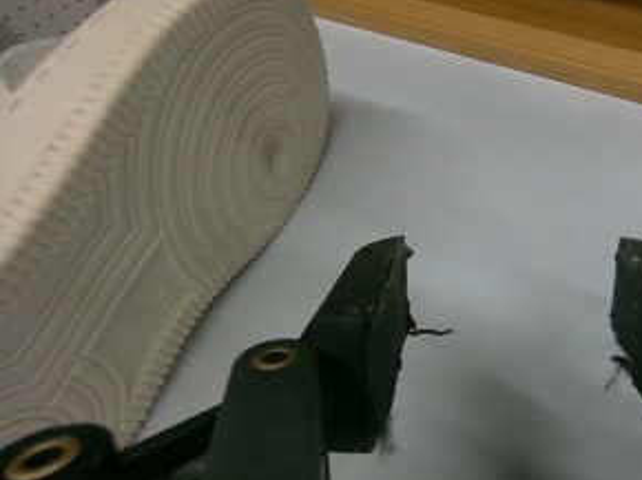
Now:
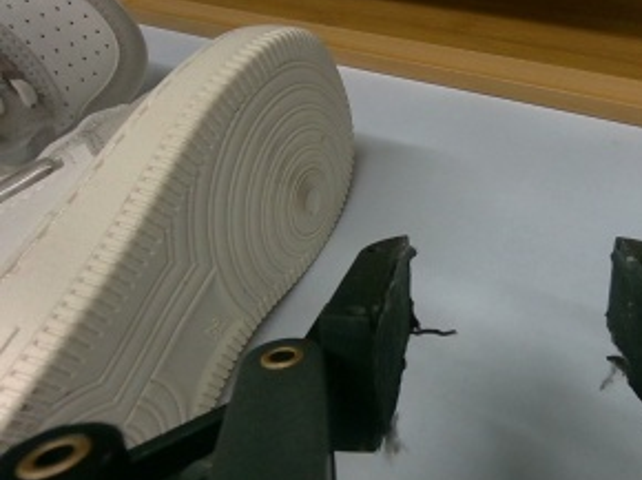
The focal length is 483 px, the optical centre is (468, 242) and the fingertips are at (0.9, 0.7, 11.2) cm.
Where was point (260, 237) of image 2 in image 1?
[217, 200]
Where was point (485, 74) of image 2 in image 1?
[476, 35]
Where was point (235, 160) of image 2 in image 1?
[188, 109]
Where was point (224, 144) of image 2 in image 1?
[174, 90]
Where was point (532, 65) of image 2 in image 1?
[526, 29]
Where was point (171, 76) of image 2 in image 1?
[109, 4]
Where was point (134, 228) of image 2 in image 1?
[58, 182]
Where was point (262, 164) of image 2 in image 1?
[220, 117]
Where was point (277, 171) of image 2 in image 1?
[239, 126]
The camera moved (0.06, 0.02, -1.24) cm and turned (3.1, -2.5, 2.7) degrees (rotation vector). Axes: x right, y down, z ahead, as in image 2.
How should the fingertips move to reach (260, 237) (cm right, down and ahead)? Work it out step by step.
Match in image 1: (217, 200)
Lens distortion: small
Without the rotation = (217, 200) rotated by (-3.1, 2.5, -2.7) degrees = (243, 238)
Parallax in x = 243 − 260 = -17 px
Pixels from centre = 243 − 468 = -225 px
Depth = (focal length × move right − pixels from centre × move ahead) / parallax = (483 × 0.06 − (-225) × (-1.24)) / (-17) = (28.98 − 279) / (-17) = -250.02 / (-17) = 14.7 cm
Right of the camera = (x − centre x) × depth / focal length = (260 − 468) × 14.7 / 483 = -6.3 cm
Down from the camera = (y − centre y) × depth / focal length = (237 − 242) × 14.7 / 483 = -0.2 cm
Offset = (right, down, depth) − fingertips = (-6.3, -0.2, 14.7) − (0.9, 0.7, 11.2) = (-7.2, -0.9, 3.5) cm
Is that point where the fingertips would close? no
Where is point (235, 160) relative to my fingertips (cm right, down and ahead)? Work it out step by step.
Match in image 1: (188, 109)
Lens distortion: small
Without the rotation = (188, 109) rotated by (-3.1, 2.5, -2.7) degrees = (214, 152)
Parallax in x = 214 − 235 = -21 px
Pixels from centre = 214 − 468 = -254 px
Depth = (focal length × move right − pixels from centre × move ahead) / parallax = (483 × 0.06 − (-254) × (-1.24)) / (-21) = (28.98 − 314.96) / (-21) = -285.98 / (-21) = 13.6 cm
Right of the camera = (x − centre x) × depth / focal length = (235 − 468) × 13.6 / 483 = -6.6 cm
Down from the camera = (y − centre y) × depth / focal length = (160 − 242) × 13.6 / 483 = -2.3 cm
Offset = (right, down, depth) − fingertips = (-6.6, -2.3, 13.6) − (0.9, 0.7, 11.2) = (-7.5, -3.0, 2.4) cm
Is that point where the fingertips would close? no
